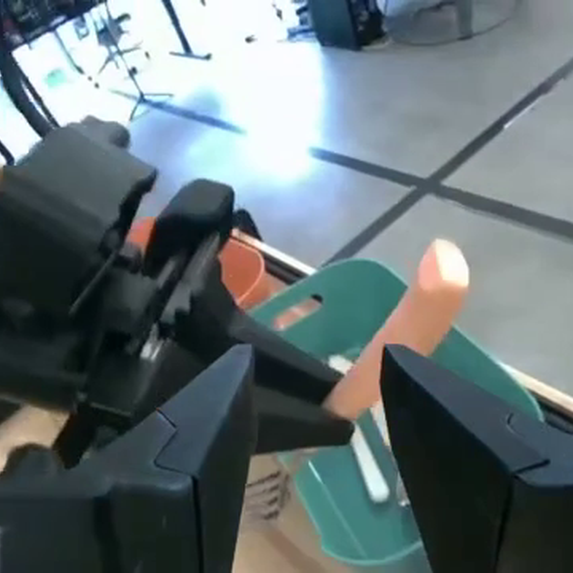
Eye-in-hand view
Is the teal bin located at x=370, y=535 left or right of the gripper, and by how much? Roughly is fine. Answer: Best guess: 64 mm to the right.
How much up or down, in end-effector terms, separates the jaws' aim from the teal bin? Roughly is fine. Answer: Offset is 305 mm down.
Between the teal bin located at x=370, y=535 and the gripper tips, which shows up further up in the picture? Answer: The gripper tips are further up in the picture.
